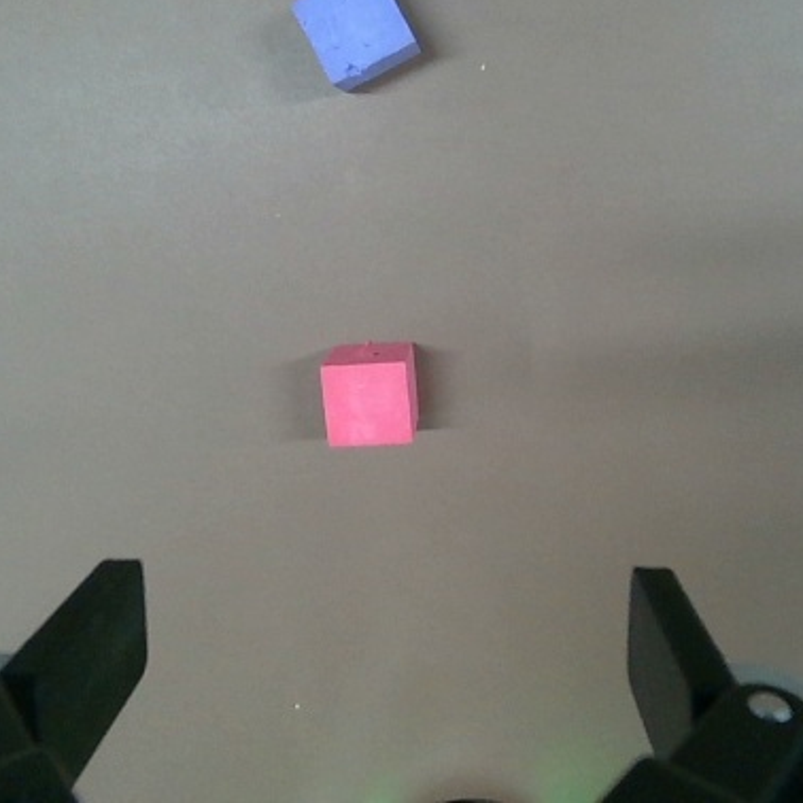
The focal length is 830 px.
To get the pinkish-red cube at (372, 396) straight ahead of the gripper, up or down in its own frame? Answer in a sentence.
In the gripper's frame, pointing straight at the pinkish-red cube at (372, 396) requires the gripper to move down.
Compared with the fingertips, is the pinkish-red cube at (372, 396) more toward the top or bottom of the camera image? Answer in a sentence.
The pinkish-red cube at (372, 396) is closer to the top edge than the fingertips.
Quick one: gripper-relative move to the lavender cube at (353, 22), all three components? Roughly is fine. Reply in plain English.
46 mm to the left, 209 mm up and 382 mm forward, relative to the hand.
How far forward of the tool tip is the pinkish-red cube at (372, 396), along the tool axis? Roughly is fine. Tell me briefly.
Looks like 405 mm.
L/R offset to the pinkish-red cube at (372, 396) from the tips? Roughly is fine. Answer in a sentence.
I'd say 37 mm to the left.
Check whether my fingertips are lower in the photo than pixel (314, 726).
No.
